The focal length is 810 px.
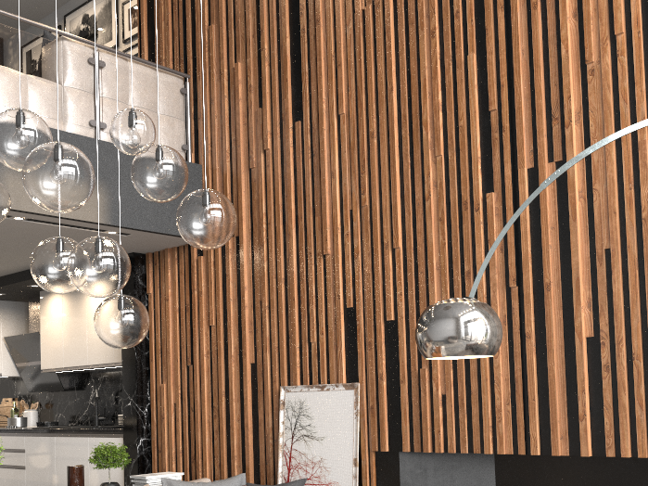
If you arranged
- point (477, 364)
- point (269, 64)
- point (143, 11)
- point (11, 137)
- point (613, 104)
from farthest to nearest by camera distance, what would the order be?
point (143, 11) > point (269, 64) > point (477, 364) > point (613, 104) > point (11, 137)

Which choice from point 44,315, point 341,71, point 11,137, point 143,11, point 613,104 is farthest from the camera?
point 44,315

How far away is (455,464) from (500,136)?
203cm

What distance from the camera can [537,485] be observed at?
484 cm

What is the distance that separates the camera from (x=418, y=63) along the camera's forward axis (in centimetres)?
531

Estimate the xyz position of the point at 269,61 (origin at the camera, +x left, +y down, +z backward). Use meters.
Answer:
(0.40, -1.32, -6.25)

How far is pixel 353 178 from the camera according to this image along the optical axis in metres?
5.53

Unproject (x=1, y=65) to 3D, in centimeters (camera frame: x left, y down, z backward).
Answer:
(212, -115, -555)

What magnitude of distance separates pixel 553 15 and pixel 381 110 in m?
1.22

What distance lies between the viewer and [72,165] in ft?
8.94

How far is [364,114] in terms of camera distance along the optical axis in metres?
5.54

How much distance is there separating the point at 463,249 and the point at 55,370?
15.9 feet

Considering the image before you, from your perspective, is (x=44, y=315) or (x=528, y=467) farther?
(x=44, y=315)

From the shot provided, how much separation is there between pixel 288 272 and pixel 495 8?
7.16ft

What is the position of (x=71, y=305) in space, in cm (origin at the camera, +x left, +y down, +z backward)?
(245, 61, -788)

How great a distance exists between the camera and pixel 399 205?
525 cm

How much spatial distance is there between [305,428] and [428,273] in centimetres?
142

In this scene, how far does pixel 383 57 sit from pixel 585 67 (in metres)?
1.42

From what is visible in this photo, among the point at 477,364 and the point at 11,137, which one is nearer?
the point at 11,137

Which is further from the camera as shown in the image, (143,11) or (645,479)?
(143,11)

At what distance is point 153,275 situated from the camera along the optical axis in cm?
694

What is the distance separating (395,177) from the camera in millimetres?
5274

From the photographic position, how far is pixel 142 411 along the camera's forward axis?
6715 mm
